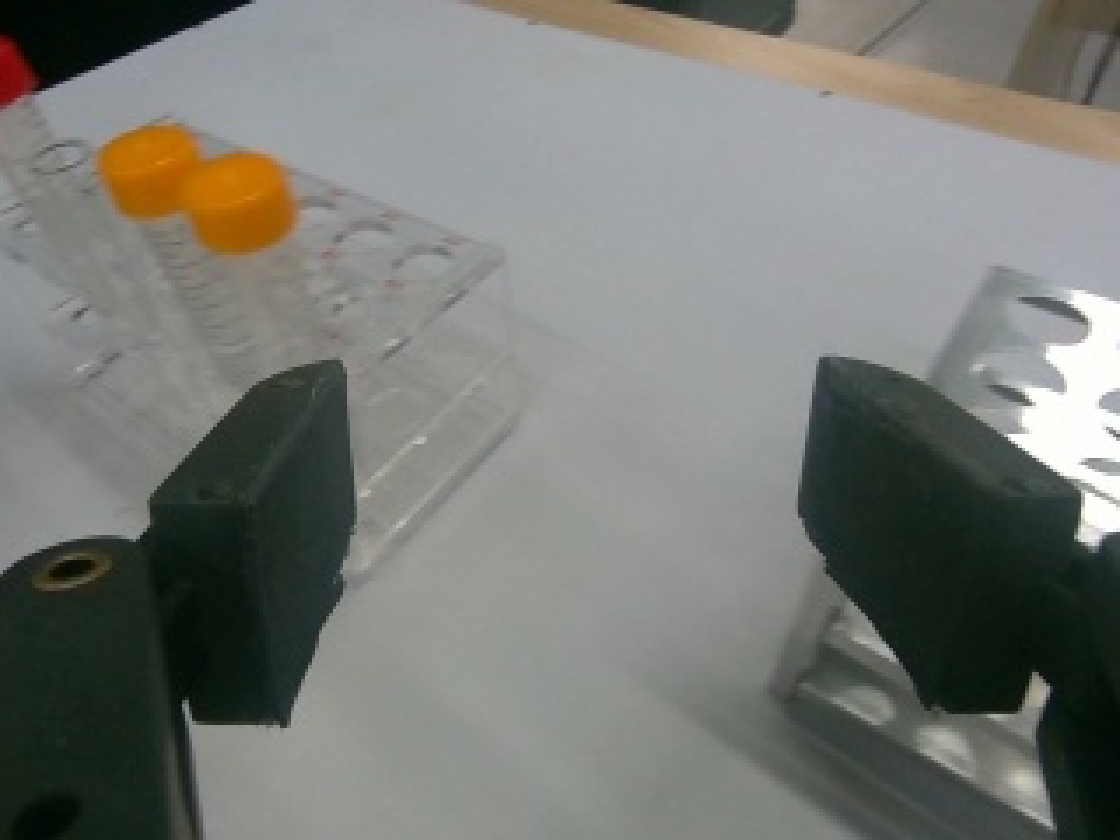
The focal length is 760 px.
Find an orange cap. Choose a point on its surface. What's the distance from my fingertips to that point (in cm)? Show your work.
Where the fingertips would meet: pixel (584, 464), depth ≈ 11.2 cm
Orange cap: pixel (239, 201), depth ≈ 14.5 cm
Forward = object depth - fingertip depth = 14.5 - 11.2 = 3.3 cm
Right of the fingertips ≈ -6.3 cm
Down from the fingertips ≈ -4.8 cm
Straight-line distance = √(forward² + right² + down²) = √(3.3² + (-6.3)² + (-4.8)²) = 8.6 cm
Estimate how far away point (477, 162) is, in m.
0.384
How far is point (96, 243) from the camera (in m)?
0.220
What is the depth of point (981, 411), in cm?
16.1
